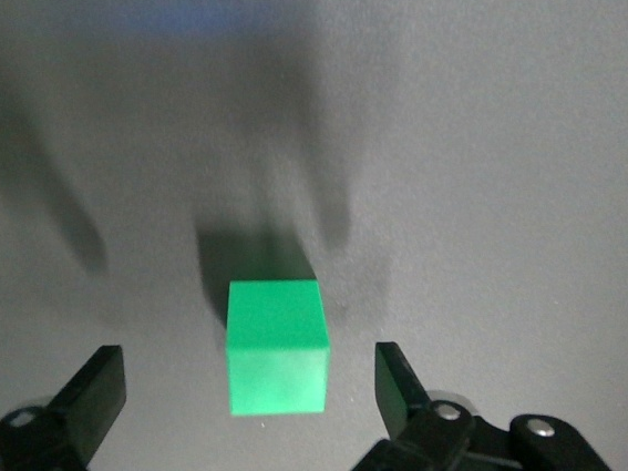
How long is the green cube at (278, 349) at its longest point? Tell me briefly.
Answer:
Around 1.9 in long.
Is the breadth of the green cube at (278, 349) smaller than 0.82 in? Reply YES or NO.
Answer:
NO
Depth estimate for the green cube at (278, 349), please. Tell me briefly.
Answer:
Close to 5.6 in.
